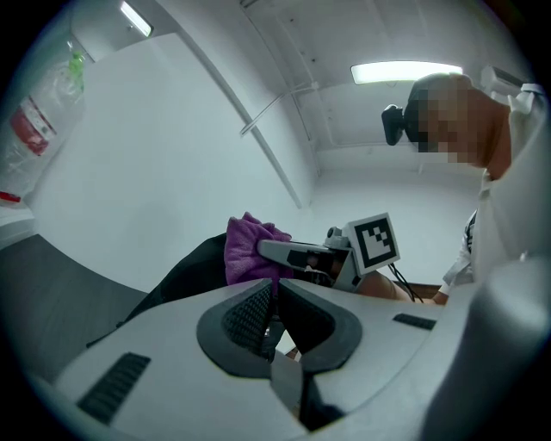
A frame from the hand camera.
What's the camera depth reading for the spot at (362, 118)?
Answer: 1.40 meters
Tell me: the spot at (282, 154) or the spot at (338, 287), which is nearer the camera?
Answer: the spot at (338, 287)
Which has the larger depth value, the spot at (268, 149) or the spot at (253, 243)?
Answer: the spot at (268, 149)
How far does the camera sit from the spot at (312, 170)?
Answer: 2.07 meters
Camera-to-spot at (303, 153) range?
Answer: 1.75 meters
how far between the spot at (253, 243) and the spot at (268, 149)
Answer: 1.21 meters
